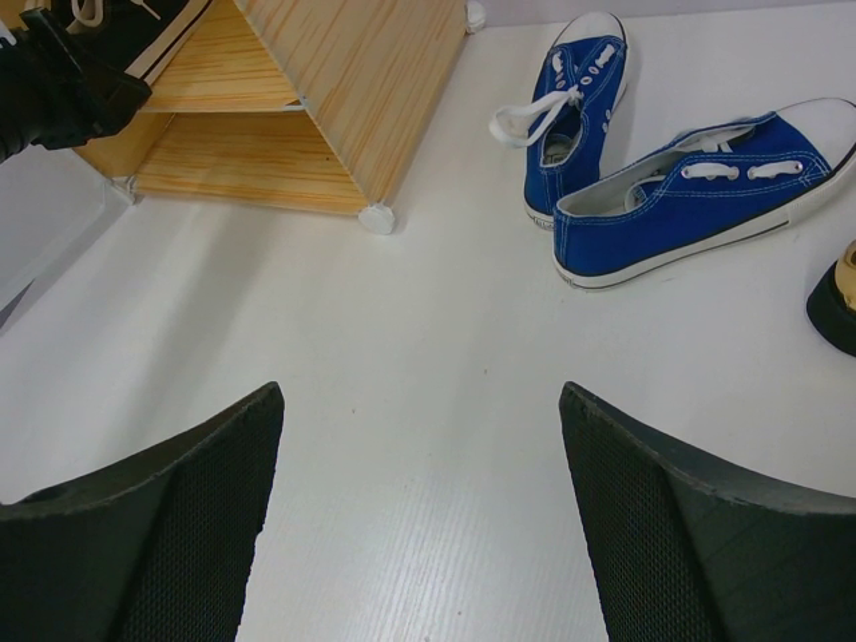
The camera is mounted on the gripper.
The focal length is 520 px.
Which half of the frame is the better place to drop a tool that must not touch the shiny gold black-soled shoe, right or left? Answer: left
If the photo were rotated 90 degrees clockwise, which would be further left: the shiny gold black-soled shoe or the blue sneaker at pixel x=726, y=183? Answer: the shiny gold black-soled shoe
